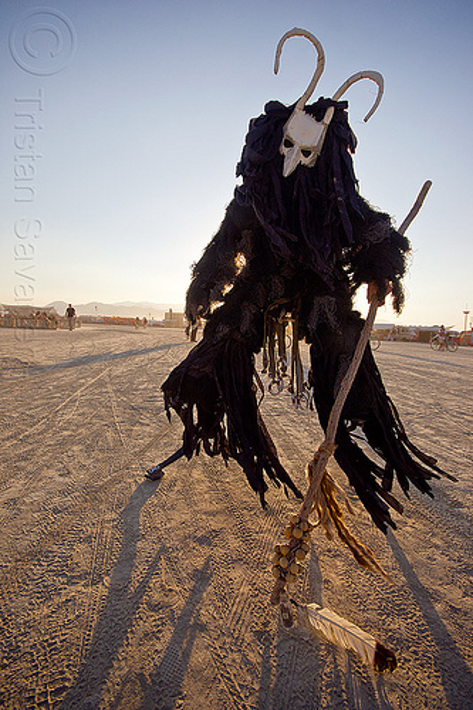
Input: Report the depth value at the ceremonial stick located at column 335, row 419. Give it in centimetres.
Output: 169.4 cm
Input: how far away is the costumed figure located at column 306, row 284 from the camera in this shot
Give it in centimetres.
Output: 189.6 cm
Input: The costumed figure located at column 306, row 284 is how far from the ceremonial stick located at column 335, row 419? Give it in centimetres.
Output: 61.0 cm
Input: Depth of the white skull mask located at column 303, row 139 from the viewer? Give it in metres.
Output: 1.651 m
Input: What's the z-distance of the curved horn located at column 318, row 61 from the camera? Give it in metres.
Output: 1.634 m
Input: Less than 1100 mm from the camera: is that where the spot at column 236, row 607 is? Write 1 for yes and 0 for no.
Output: 0
